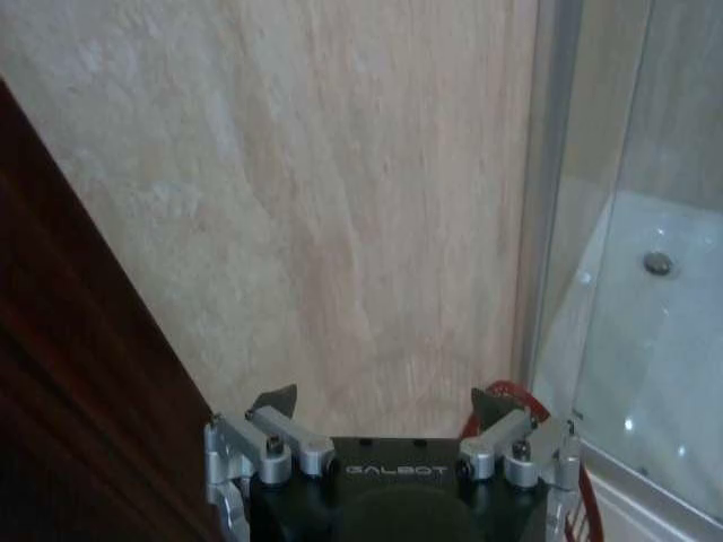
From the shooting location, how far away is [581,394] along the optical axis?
699mm

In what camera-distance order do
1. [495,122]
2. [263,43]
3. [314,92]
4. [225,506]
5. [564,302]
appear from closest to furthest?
[225,506]
[263,43]
[314,92]
[495,122]
[564,302]

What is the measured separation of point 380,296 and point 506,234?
12.01 inches

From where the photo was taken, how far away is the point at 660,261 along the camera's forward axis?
503mm

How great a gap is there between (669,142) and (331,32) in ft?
1.44

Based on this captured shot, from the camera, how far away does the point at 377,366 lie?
14.74 inches

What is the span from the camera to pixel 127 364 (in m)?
0.17

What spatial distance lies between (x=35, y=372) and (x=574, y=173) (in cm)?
58.4

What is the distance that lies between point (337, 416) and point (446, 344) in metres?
0.21

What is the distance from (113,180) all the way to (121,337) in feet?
0.18

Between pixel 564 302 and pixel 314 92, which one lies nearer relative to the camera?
pixel 314 92

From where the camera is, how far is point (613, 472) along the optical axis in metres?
0.74

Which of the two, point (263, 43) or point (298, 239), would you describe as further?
point (298, 239)

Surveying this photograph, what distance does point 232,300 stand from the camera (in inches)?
8.62

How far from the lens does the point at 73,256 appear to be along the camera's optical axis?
146 mm

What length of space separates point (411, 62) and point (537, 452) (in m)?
0.23

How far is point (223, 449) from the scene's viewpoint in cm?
14.6

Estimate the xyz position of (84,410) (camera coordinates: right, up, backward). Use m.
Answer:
(-0.127, -0.046, -0.164)

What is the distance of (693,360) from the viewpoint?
0.54 metres

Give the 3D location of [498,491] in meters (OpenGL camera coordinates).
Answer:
(0.041, -0.051, -0.115)

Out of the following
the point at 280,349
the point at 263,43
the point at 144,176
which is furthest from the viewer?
the point at 280,349

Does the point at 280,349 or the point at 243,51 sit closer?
the point at 243,51

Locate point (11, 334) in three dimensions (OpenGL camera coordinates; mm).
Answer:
(-133, -17, -137)
